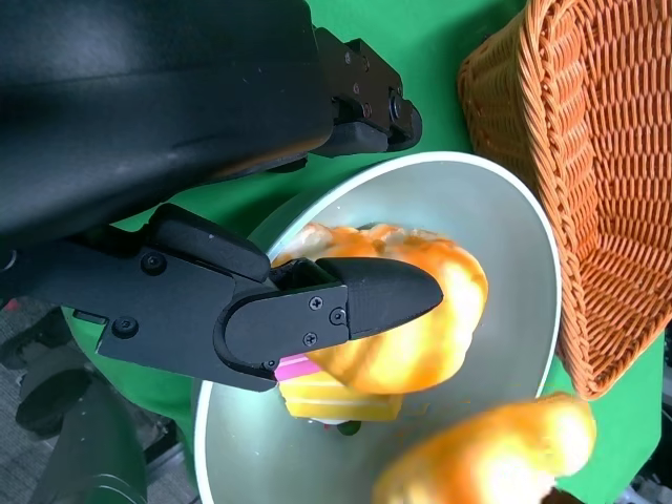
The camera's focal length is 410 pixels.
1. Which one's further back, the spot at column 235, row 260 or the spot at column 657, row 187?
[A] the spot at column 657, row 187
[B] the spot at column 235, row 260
[A] the spot at column 657, row 187
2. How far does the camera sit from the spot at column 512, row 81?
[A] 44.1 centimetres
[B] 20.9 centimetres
[B] 20.9 centimetres
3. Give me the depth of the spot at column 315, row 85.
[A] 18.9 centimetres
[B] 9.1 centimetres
[B] 9.1 centimetres
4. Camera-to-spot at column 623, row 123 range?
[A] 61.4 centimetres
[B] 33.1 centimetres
[B] 33.1 centimetres
